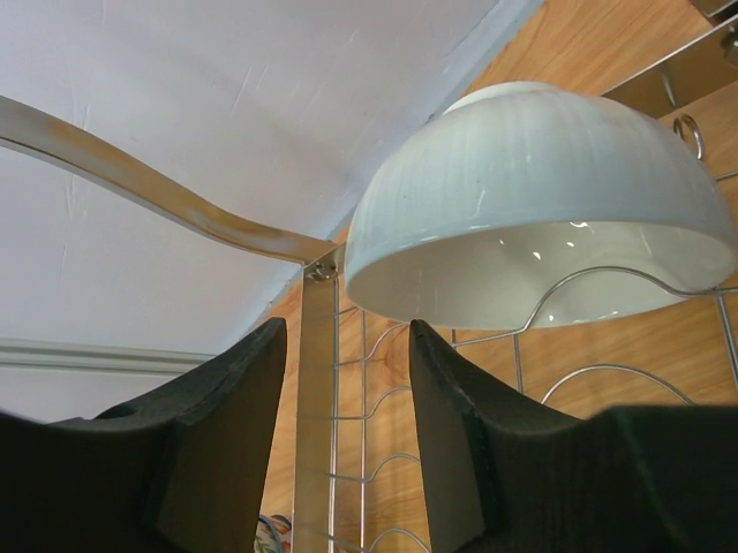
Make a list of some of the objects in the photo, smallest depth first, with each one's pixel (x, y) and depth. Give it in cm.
white ceramic bowl: [517, 189]; 10.1 cm
metal dish rack: [331, 505]; 30.4 cm

